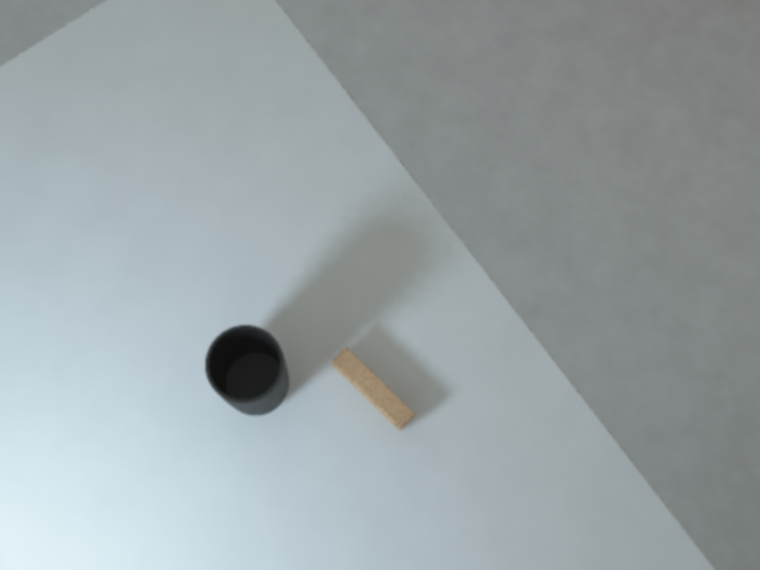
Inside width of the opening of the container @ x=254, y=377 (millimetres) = 69
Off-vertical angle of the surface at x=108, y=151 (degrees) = 90
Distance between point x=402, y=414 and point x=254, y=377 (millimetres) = 163
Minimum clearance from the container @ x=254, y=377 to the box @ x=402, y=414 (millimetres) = 47
